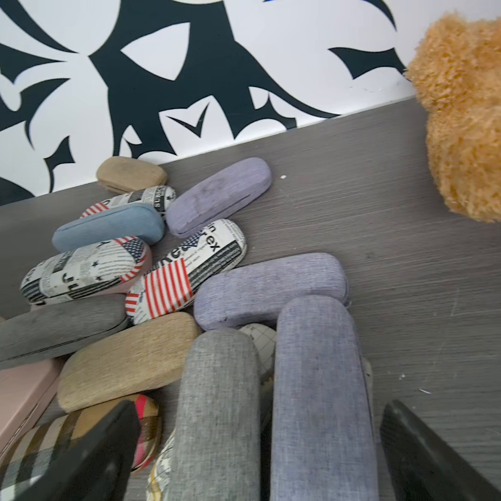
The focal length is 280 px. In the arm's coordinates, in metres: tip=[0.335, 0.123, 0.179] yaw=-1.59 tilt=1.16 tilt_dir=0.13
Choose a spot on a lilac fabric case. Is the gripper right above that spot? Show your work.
Lilac fabric case: pixel (320, 390)
Where the gripper would land: (317, 448)
Error right in the picture: about 0.004 m
Error up in the picture: about 0.029 m
Picture right, in the arm's axes = (cos(yaw), sin(yaw)) = (cos(-1.59), sin(-1.59)) = (-0.019, -1.000)
Picture up, in the arm's axes = (-sin(yaw), cos(yaw)) = (1.000, -0.019)
Move = error right * picture right + error up * picture up = 0.004 * (-0.019, -1.000) + 0.029 * (1.000, -0.019) = (0.029, -0.005) m
Goal = tip + move = (0.335, 0.123) + (0.029, -0.005) = (0.364, 0.118) m
Distance to move = sqrt(0.029^2 + (-0.005)^2) = 0.029 m
Lined up (within 0.02 m)? 0.029 >= 0.02, so no
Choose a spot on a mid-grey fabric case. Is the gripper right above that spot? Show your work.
Mid-grey fabric case: pixel (218, 412)
Where the gripper would land: (317, 448)
Error right in the picture: about -0.064 m
Error up in the picture: about 0.020 m
Picture right, in the arm's axes = (cos(yaw), sin(yaw)) = (cos(-1.59), sin(-1.59)) = (-0.019, -1.000)
Picture up, in the arm's axes = (-sin(yaw), cos(yaw)) = (1.000, -0.019)
Move = error right * picture right + error up * picture up = -0.064 * (-0.019, -1.000) + 0.020 * (1.000, -0.019) = (0.021, 0.064) m
Goal = tip + move = (0.335, 0.123) + (0.021, 0.064) = (0.356, 0.187) m
Distance to move = sqrt(0.021^2 + 0.064^2) = 0.067 m
Lined up (within 0.02 m)? 0.067 >= 0.02, so no
